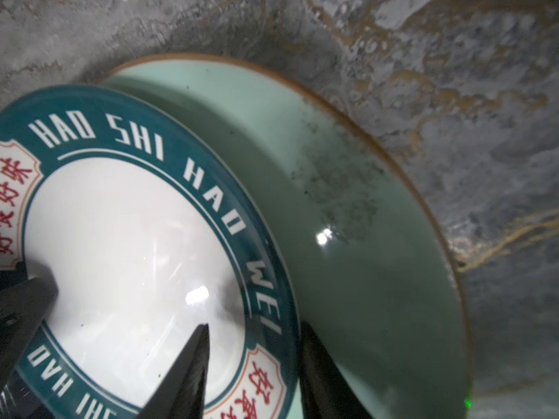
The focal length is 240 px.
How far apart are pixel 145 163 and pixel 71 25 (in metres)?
0.095

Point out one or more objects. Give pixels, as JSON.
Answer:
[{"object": "mint plate", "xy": [365, 254]}]

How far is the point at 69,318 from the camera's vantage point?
4.98 inches

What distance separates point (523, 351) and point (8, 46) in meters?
0.286

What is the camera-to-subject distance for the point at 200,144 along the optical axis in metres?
0.075

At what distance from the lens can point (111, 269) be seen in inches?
4.38

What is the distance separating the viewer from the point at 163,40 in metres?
0.097

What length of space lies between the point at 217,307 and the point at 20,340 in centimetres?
10.9

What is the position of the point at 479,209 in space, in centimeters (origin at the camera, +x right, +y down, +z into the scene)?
(6.1, 0.0, 8.1)

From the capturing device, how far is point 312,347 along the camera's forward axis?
81 mm

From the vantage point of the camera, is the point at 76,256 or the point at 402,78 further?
the point at 76,256

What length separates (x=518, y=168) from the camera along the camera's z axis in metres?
0.076

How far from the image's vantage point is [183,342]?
4.37 inches

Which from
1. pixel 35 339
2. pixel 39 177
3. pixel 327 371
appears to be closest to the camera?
pixel 327 371

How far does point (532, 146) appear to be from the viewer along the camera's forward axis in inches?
2.91

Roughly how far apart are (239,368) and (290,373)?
27 mm

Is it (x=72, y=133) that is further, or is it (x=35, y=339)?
(x=35, y=339)

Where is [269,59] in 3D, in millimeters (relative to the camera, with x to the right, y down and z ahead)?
(-4, -53, 87)
